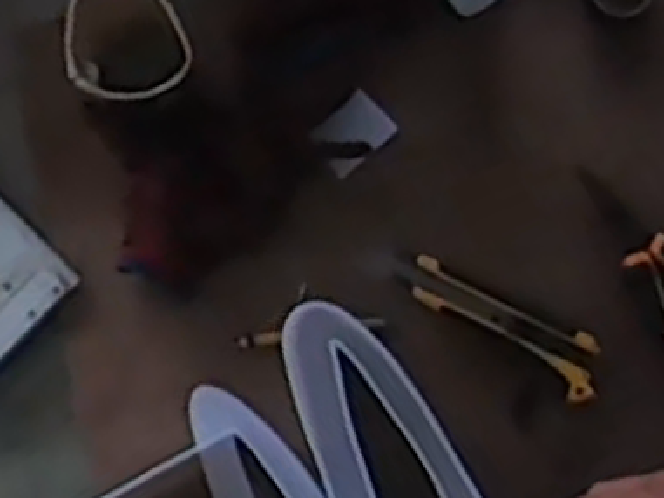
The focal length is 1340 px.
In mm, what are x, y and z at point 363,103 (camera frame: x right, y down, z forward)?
(20, -93, 860)

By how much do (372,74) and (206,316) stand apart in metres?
0.188

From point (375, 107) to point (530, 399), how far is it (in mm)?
210

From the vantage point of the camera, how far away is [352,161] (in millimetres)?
851

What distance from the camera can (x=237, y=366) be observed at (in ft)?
2.705

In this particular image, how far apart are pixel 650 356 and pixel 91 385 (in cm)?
34.7

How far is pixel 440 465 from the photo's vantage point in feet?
2.588

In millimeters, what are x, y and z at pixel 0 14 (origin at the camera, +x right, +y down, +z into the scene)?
(-231, -164, 957)

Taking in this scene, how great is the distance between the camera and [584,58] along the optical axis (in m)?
0.872

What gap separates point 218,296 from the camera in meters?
0.828

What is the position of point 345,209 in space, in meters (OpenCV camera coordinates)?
(0.009, -0.024, 0.839)

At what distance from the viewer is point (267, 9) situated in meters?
0.854

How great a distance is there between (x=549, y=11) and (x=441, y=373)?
0.817 ft

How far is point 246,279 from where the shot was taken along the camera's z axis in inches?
32.53

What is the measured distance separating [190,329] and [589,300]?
0.248 metres

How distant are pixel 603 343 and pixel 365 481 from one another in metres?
0.172

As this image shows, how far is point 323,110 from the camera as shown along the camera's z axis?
2.807 feet

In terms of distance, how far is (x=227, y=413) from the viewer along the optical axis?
816 millimetres
